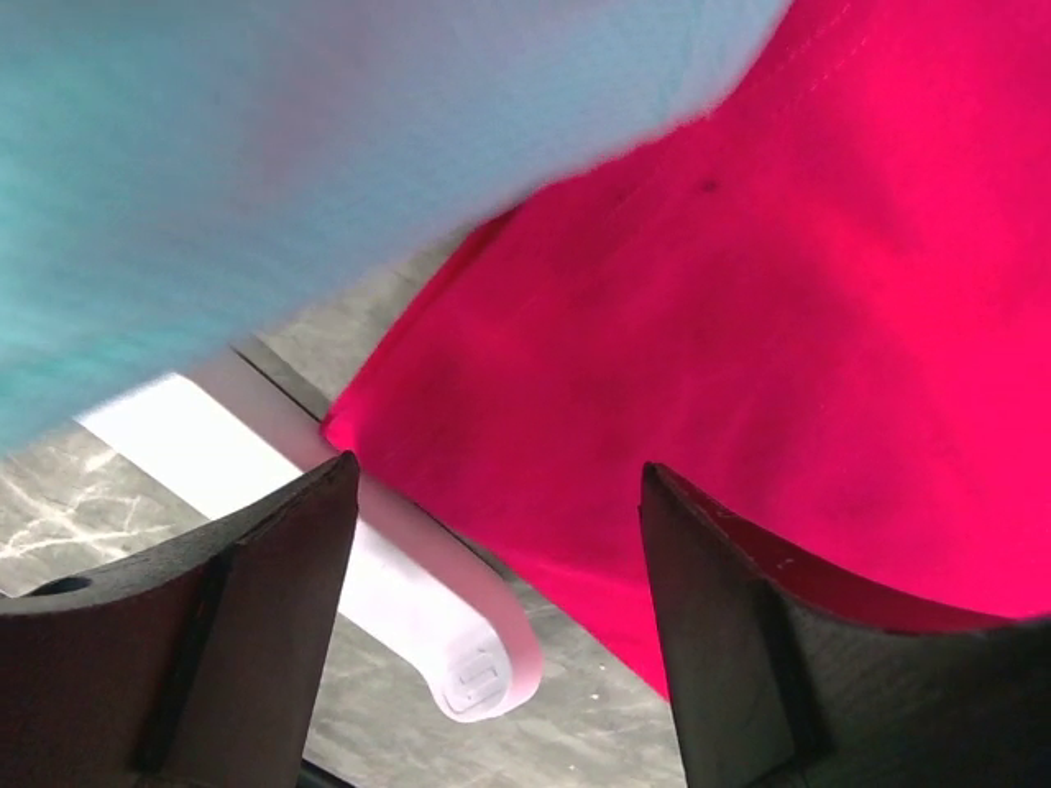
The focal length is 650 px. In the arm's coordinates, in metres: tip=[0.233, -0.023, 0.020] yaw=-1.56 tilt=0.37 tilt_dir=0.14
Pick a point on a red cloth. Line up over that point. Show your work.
Red cloth: at (785, 304)
Going straight down, the gripper lands at: (502, 445)
Error right in the image ≈ 0.060 m
Error up in the image ≈ 0.039 m
Image right, in the arm's axes = (cos(yaw), sin(yaw)) = (cos(-1.56), sin(-1.56)) = (0.011, -1.000)
Image up, in the arm's axes = (-sin(yaw), cos(yaw)) = (1.000, 0.011)
Move = error right * image right + error up * image up = 0.060 * (0.011, -1.000) + 0.039 * (1.000, 0.011) = (0.040, -0.060) m
Target = tip + move = (0.233, -0.023) + (0.040, -0.060) = (0.273, -0.083) m
Distance to move = sqrt(0.040^2 + (-0.060)^2) = 0.072 m
Already lined up (within 0.02 m)? 0.072 >= 0.02, so no
